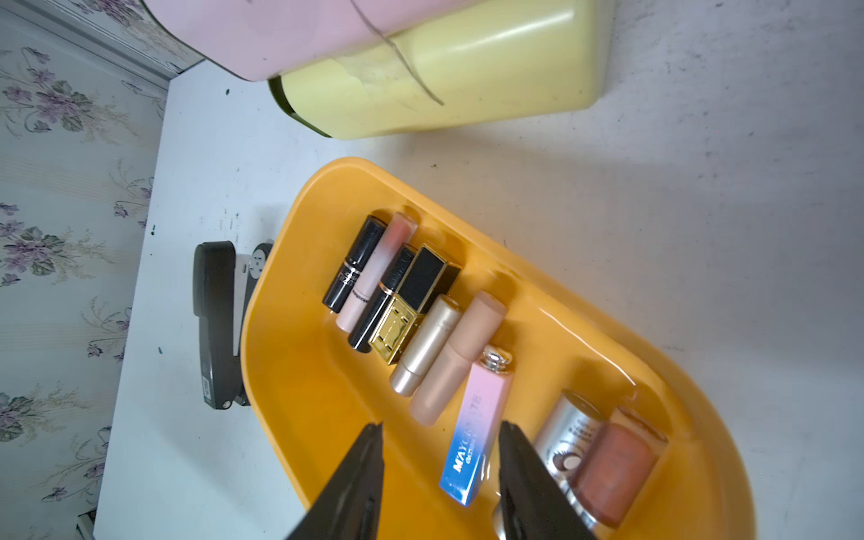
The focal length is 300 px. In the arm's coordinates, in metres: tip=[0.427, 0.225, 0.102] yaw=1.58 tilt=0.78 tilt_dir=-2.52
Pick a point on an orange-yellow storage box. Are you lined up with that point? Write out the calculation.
Orange-yellow storage box: pixel (304, 365)
Where the gripper would land, going straight down: (512, 388)
Gap right in the picture ≈ -0.161 m
Gap up in the picture ≈ 0.000 m
Picture right, in the arm's axes = (cos(yaw), sin(yaw)) = (cos(1.58), sin(1.58)) = (-0.009, 1.000)
Picture up, in the arm's axes = (-sin(yaw), cos(yaw)) = (-1.000, -0.009)
Move = gap right × picture right + gap up × picture up = -0.161 × (-0.009, 1.000) + 0.000 × (-1.000, -0.009) = (0.001, -0.161) m
New position = tip + move = (0.427, 0.225) + (0.001, -0.161) = (0.428, 0.064) m
Distance to move = √(0.001² + (-0.161)²) = 0.161 m
Lined up (within 0.02 m)? 0.161 ≥ 0.02, so no
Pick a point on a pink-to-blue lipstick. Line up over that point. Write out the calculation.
Pink-to-blue lipstick: pixel (476, 420)
Where the gripper would land, going straight down: (512, 388)
Gap right in the picture ≈ -0.019 m
Gap up in the picture ≈ -0.017 m
Picture right, in the arm's axes = (cos(yaw), sin(yaw)) = (cos(1.58), sin(1.58)) = (-0.009, 1.000)
Picture up, in the arm's axes = (-sin(yaw), cos(yaw)) = (-1.000, -0.009)
Move = gap right × picture right + gap up × picture up = -0.019 × (-0.009, 1.000) + (-0.017) × (-1.000, -0.009) = (0.017, -0.019) m
New position = tip + move = (0.427, 0.225) + (0.017, -0.019) = (0.444, 0.206) m
Distance to move = √(0.017² + (-0.019)²) = 0.025 m
Lined up before the move (within 0.02 m)? 0.025 ≥ 0.02, so no
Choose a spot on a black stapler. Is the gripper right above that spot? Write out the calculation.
Black stapler: pixel (214, 326)
Where the gripper would land, going straight down: (512, 388)
Gap right in the picture ≈ -0.264 m
Gap up in the picture ≈ 0.027 m
Picture right, in the arm's axes = (cos(yaw), sin(yaw)) = (cos(1.58), sin(1.58)) = (-0.009, 1.000)
Picture up, in the arm's axes = (-sin(yaw), cos(yaw)) = (-1.000, -0.009)
Move = gap right × picture right + gap up × picture up = -0.264 × (-0.009, 1.000) + 0.027 × (-1.000, -0.009) = (-0.025, -0.264) m
New position = tip + move = (0.427, 0.225) + (-0.025, -0.264) = (0.402, -0.039) m
Distance to move = √((-0.025)² + (-0.264)²) = 0.265 m
Lined up (within 0.02 m)? 0.265 ≥ 0.02, so no
